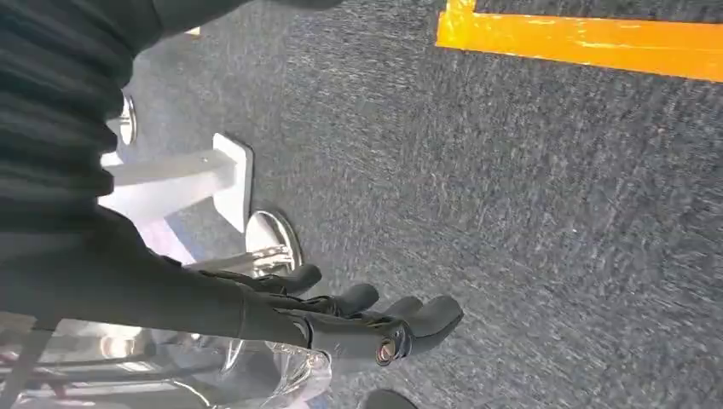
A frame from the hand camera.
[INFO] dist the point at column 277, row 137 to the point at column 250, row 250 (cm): 44.6
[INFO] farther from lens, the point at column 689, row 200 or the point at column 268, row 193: point at column 268, row 193
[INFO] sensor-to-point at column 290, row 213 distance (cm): 112.7
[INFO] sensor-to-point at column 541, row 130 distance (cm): 56.6
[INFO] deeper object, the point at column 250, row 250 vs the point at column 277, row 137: point at column 250, row 250
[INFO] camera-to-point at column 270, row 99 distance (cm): 111.6
